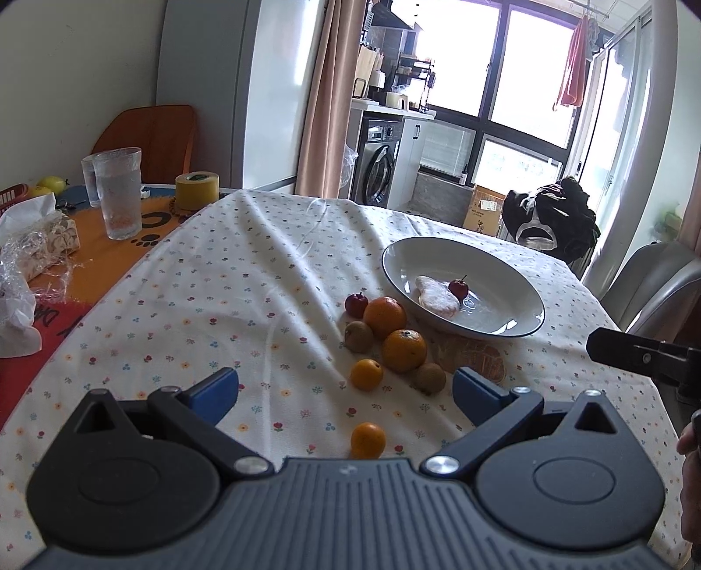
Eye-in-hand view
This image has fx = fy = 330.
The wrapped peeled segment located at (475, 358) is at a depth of 28.3 cm.
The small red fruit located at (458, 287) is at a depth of 37.4 cm.
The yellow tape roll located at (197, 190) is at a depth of 48.8 cm.
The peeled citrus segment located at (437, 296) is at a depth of 33.5 cm.
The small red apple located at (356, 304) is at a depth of 32.7 cm.
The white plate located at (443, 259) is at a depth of 43.2 cm.
